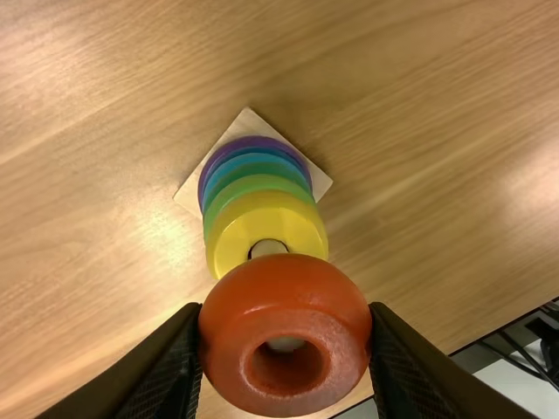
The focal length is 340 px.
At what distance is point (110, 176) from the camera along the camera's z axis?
0.815ft

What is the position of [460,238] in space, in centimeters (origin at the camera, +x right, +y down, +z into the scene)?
(16.0, 2.8, 30.5)

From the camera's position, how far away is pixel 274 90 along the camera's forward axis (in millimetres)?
249

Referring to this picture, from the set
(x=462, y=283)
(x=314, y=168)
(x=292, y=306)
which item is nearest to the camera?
(x=292, y=306)

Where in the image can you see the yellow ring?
(227,238)

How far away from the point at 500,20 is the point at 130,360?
326 millimetres

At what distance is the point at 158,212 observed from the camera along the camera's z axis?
0.260 metres

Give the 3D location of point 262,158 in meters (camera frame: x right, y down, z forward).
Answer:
(-0.010, -0.026, 0.179)

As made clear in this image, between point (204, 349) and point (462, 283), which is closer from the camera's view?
point (204, 349)

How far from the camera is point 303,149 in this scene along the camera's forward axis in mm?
263

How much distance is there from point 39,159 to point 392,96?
0.861 ft

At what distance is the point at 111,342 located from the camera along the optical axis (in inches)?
11.14

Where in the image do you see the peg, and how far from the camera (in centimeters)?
(267,247), 12.2 centimeters

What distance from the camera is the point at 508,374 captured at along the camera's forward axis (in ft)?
1.175

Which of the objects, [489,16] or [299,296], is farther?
[489,16]

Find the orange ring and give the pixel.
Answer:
[284, 284]

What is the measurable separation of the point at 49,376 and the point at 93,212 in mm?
151

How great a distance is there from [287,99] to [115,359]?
0.843 ft

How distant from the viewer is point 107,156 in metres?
0.245

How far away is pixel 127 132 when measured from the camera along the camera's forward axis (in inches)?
9.53
